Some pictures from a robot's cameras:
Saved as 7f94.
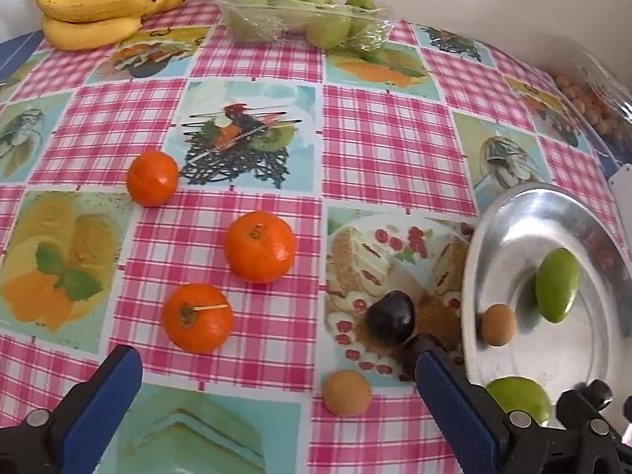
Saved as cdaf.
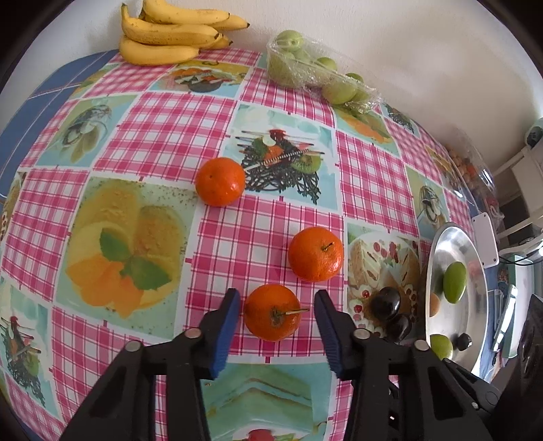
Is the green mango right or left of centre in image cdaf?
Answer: right
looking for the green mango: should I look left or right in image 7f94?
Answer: right
